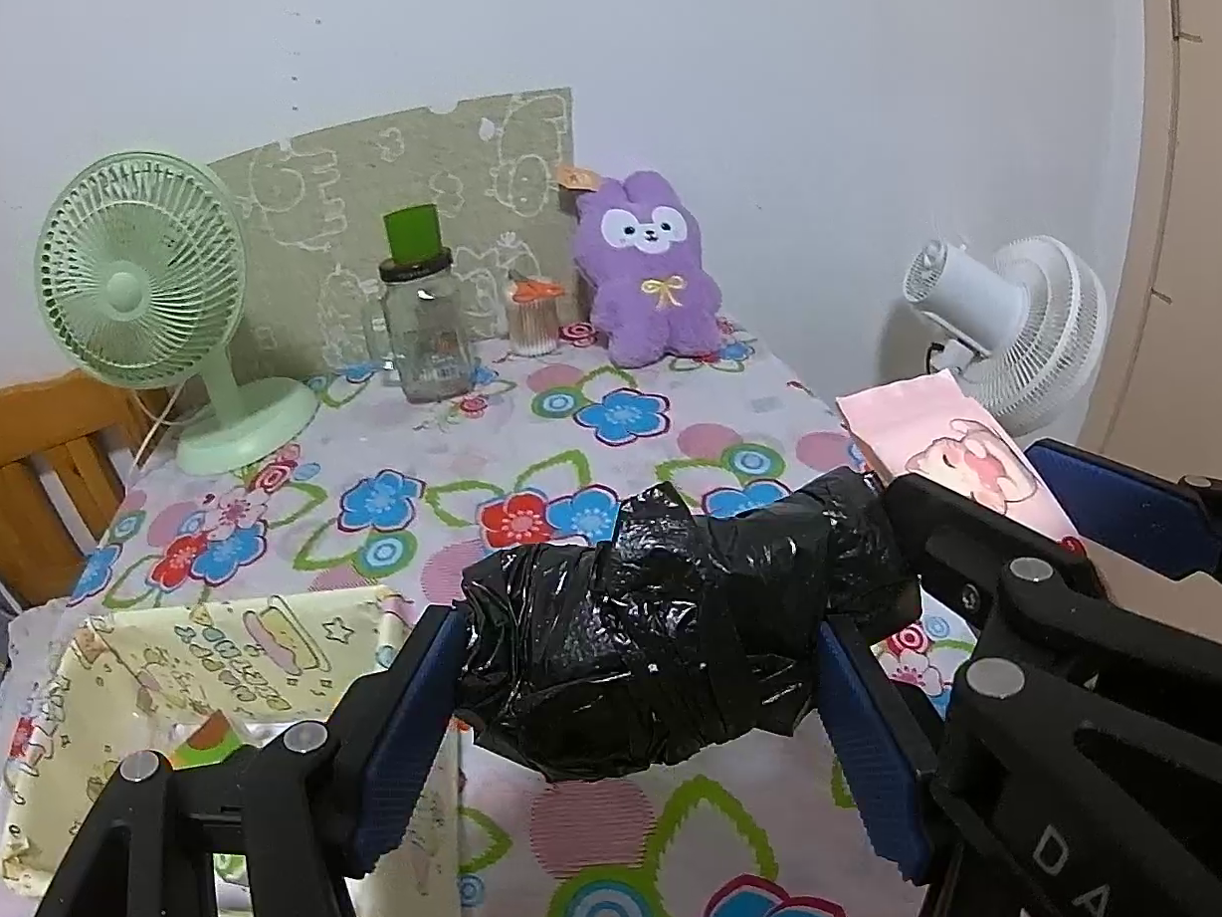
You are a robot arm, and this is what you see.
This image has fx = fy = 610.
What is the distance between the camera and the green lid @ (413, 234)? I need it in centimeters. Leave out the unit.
50.3
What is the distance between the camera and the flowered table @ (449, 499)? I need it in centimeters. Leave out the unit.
44.9
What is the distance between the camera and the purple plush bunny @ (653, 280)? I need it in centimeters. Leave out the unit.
58.9
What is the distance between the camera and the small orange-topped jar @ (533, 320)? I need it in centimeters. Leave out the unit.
63.1
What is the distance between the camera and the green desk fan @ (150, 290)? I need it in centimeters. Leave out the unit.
36.0
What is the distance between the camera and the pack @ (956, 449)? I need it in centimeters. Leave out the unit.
12.7
